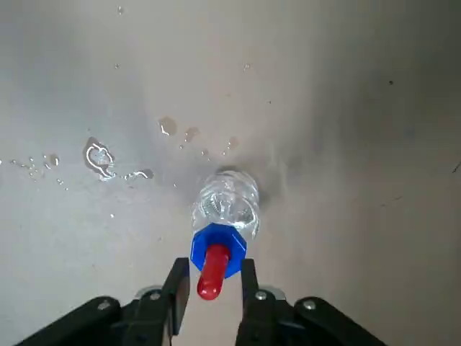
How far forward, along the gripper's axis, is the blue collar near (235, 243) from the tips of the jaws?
approximately 1.9 cm

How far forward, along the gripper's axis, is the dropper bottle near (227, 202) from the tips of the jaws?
approximately 5.9 cm

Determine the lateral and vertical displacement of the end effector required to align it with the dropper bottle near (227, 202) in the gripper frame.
right 0.5 cm / up 2.7 cm

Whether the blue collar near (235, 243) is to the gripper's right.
yes

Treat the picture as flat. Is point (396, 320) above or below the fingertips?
below

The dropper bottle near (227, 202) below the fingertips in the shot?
no

